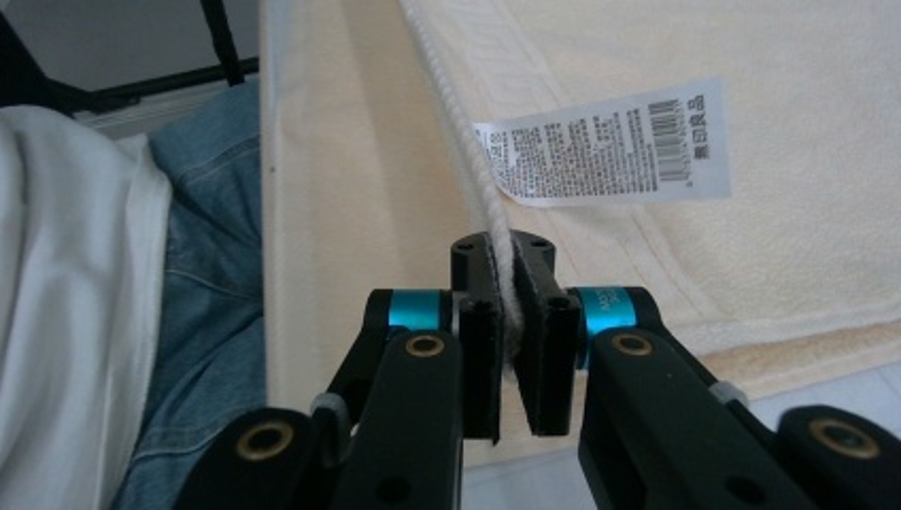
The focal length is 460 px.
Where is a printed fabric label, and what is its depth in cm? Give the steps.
Pixel: (604, 143)
Edges: (595, 105), (612, 197)
Size in the image = sqrt((612 - 595)^2 + (197 - 105)^2) = 94 px
True size ≈ 3.5 cm
Depth = focal length * true size / size in the image = 460 * 3.5 / 94 = 17.1 cm
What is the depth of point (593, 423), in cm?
7.3
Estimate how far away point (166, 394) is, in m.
0.24
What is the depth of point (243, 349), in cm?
27.0
